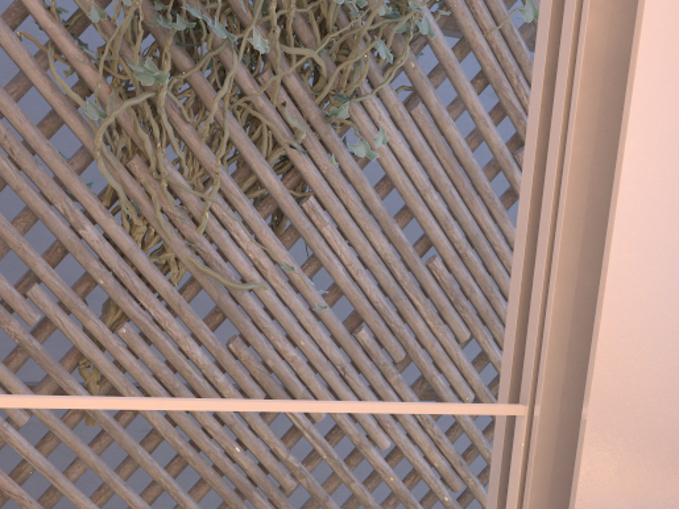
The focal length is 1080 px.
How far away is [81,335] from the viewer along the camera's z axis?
233 centimetres

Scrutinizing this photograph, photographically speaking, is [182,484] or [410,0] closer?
[410,0]

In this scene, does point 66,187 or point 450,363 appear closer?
point 66,187

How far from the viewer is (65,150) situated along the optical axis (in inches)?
147

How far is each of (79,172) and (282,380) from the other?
0.57m

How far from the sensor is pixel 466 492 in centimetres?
283

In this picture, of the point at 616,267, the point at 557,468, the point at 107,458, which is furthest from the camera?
the point at 107,458

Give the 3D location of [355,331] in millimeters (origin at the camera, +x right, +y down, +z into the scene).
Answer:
(35, 163, 2624)

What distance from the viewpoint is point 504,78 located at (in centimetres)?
275

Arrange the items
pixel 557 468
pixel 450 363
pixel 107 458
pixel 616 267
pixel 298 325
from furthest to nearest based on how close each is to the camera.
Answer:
pixel 107 458, pixel 450 363, pixel 298 325, pixel 557 468, pixel 616 267

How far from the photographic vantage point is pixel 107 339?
7.70 feet

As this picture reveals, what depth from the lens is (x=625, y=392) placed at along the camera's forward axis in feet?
3.11

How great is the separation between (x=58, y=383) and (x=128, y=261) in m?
0.28

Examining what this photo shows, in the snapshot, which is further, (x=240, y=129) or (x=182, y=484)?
(x=182, y=484)

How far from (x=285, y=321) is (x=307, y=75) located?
0.47m

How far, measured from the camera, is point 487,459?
2783 mm

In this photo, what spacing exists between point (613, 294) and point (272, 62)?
1.65 m

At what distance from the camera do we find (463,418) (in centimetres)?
274

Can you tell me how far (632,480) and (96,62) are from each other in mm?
1652

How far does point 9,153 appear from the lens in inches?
89.7

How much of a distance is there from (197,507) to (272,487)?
18cm

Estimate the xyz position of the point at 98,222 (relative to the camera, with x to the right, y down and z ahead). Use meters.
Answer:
(-0.47, -0.05, 2.35)

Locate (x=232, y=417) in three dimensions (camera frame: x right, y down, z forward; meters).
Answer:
(-0.24, 0.33, 2.47)
